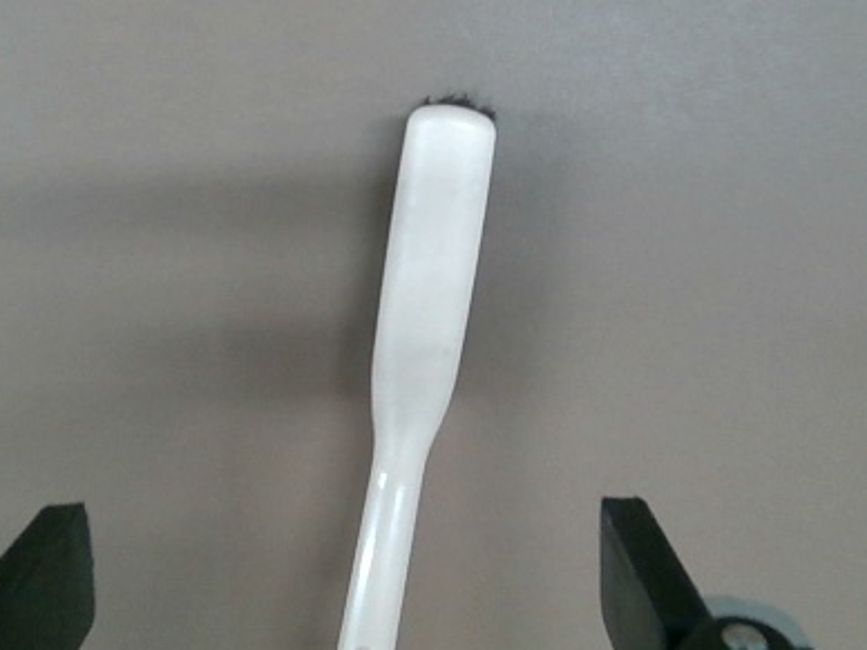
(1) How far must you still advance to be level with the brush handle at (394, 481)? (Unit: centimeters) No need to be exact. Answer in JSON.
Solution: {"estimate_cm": 20}
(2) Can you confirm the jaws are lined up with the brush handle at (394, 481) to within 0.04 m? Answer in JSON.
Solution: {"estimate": false}
